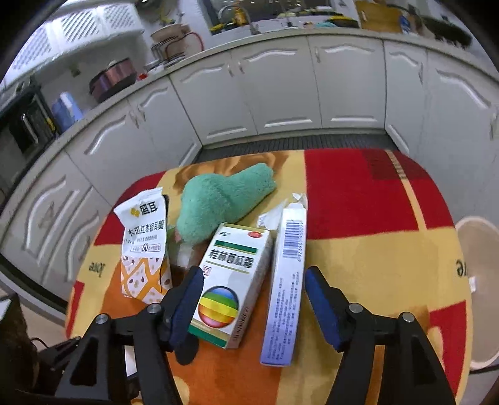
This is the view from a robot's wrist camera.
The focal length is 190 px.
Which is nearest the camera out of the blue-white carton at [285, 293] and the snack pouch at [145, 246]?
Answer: The blue-white carton is closer to the camera.
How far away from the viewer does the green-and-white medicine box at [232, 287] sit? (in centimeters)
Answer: Approximately 14.0 cm.
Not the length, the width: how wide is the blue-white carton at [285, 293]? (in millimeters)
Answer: I'd say 19 mm.
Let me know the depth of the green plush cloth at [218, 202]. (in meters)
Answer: About 0.169 m.
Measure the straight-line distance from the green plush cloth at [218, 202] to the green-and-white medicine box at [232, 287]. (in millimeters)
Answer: 74 mm or so.
